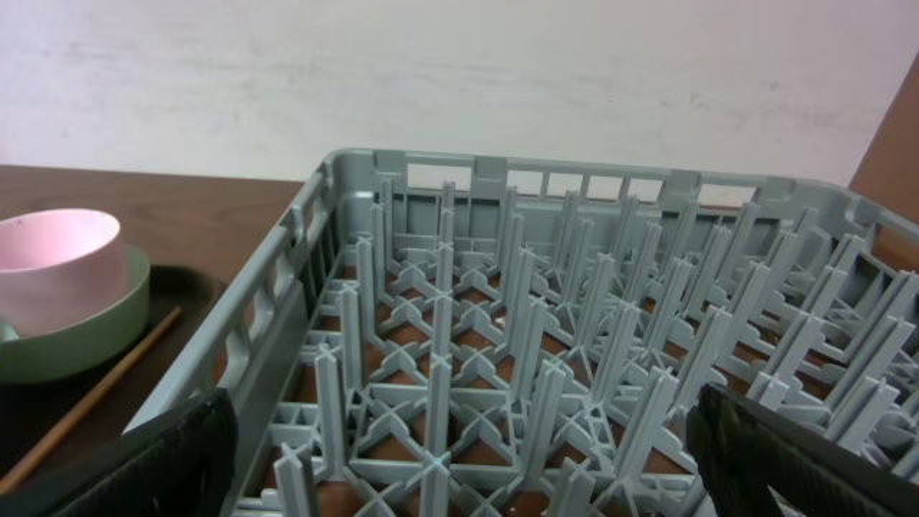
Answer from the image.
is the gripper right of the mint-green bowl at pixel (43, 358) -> Yes.
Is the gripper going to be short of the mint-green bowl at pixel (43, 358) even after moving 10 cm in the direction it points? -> Yes.
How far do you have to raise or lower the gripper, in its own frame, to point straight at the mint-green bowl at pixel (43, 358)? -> Down: 10.0 cm.
